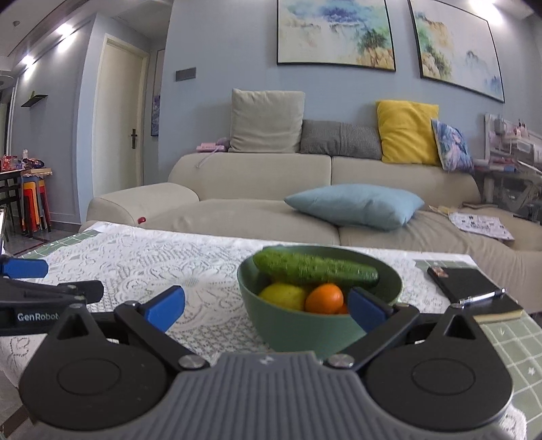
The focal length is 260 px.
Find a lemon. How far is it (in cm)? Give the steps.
Pixel: (283, 296)
Edges: (262, 289), (305, 302)
Span in the image = √((305 − 262)² + (302 − 289)²) = 45 px
Physical span ≈ 5.4 cm
Distance from the camera = focal length × physical span / span in the image = 260 × 5.4 / 45 = 31.2 cm
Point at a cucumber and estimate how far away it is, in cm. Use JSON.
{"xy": [314, 268], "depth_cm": 28.9}
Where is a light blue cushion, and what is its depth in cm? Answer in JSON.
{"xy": [356, 204], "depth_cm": 79.3}
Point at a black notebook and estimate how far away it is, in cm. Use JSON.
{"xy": [464, 281], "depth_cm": 38.5}
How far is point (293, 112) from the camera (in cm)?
141.4
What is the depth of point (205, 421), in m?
0.037
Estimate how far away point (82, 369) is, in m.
0.043
